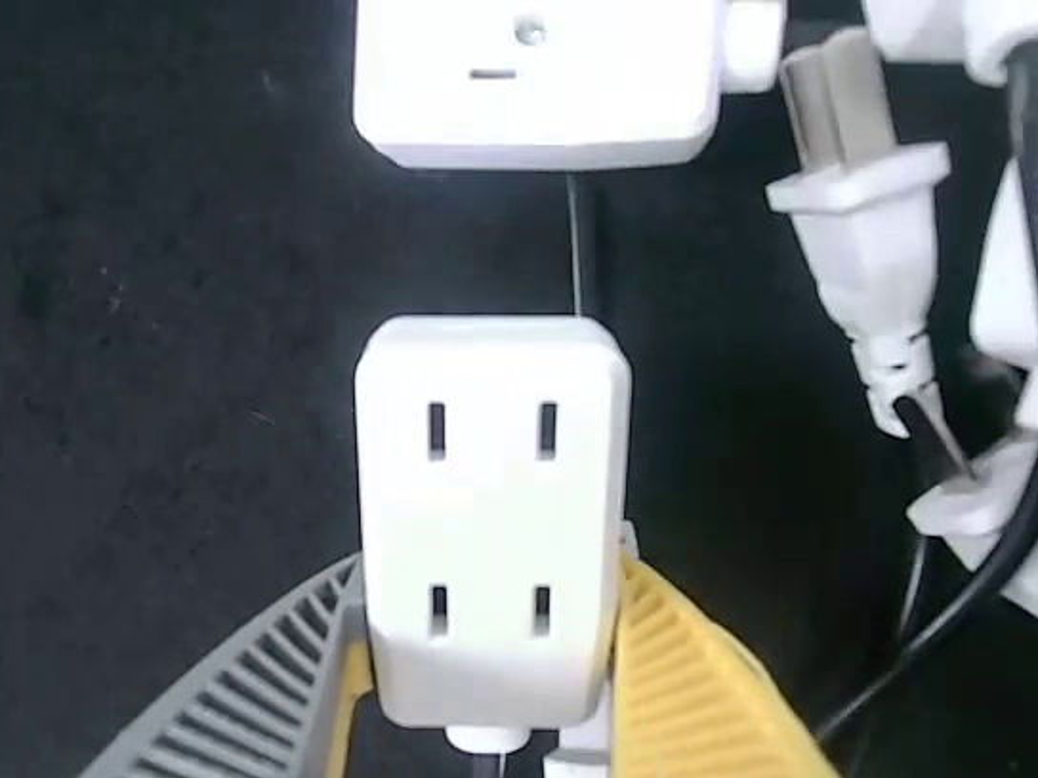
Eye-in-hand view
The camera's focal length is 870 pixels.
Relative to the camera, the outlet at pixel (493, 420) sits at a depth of 10 centimeters.
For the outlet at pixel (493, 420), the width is 3 centimeters.
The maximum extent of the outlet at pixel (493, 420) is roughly 5 centimeters.
